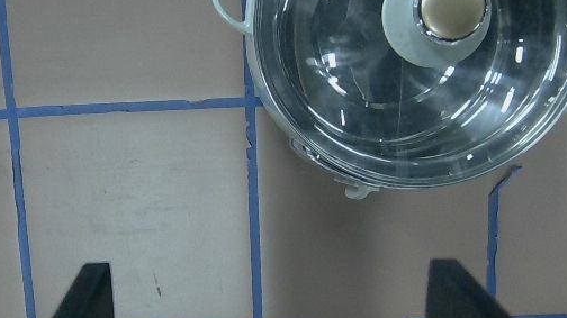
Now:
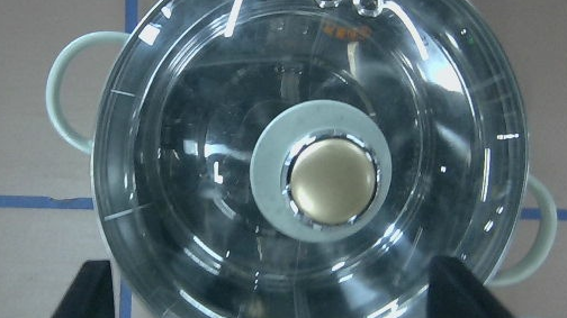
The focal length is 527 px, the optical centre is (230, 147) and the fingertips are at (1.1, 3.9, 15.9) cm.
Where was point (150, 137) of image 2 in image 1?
[290, 13]
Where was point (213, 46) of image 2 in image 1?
out of view
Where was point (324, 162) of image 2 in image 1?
out of view
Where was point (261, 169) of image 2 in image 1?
[390, 16]
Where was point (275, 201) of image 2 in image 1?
[403, 38]
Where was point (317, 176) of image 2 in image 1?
[443, 4]
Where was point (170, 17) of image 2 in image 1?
out of view
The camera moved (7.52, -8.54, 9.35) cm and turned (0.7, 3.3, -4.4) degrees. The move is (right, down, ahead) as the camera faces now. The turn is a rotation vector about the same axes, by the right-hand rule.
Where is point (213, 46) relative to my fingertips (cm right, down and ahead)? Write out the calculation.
In image 1: out of view, so can't triangulate
Depth by eye: about 31.4 cm
Right of the camera = (x - centre x) * depth / focal length = (213 - 230) * 31.4 / 527 = -1.0 cm
Down from the camera = (y - centre y) * depth / focal length = (46 - 147) * 31.4 / 527 = -6.0 cm
From the fingertips = (right, down, depth) - fingertips = (-1.0, -6.0, 31.4) - (1.1, 3.9, 15.9) = (-2.1, -9.9, 15.5) cm
Between the fingers? no
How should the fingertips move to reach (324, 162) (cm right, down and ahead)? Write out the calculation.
In image 1: out of view, so can't triangulate
Depth by eye: about 23.0 cm
Right of the camera = (x - centre x) * depth / focal length = (324 - 230) * 23.0 / 527 = 4.1 cm
Down from the camera = (y - centre y) * depth / focal length = (162 - 147) * 23.0 / 527 = 0.7 cm
From the fingertips = (right, down, depth) - fingertips = (4.1, 0.7, 23.0) - (1.1, 3.9, 15.9) = (3.0, -3.2, 7.1) cm
Between the fingers? no
